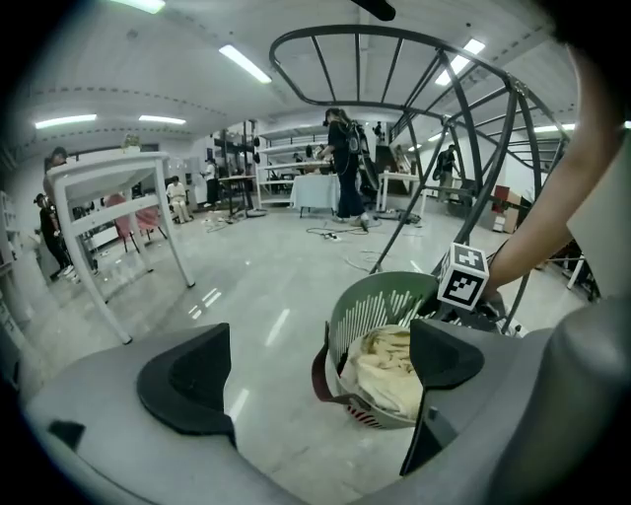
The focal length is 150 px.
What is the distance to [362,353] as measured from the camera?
303mm

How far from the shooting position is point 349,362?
0.284 metres

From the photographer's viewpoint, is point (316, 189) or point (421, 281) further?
point (316, 189)

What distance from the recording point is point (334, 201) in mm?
2150

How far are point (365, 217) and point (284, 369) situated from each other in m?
1.787

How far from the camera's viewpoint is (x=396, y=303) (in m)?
0.396

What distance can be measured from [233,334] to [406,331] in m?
0.605

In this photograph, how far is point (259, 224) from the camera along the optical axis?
82.26 inches

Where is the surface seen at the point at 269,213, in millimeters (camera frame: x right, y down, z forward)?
(-1022, -757, 2833)

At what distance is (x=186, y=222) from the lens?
266.2 cm

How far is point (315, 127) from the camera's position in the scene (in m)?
2.725

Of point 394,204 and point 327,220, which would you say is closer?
point 327,220

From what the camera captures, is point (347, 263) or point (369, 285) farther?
point (347, 263)

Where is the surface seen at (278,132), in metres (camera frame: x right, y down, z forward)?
(-0.995, -2.785, 2.881)

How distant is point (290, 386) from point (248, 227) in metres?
1.978

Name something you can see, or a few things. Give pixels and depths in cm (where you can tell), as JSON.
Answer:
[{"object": "basket", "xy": [370, 307], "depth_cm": 39.0}, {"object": "garment", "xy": [385, 370]}]

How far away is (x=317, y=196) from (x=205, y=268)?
172.7 centimetres

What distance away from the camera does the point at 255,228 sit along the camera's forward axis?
6.182ft
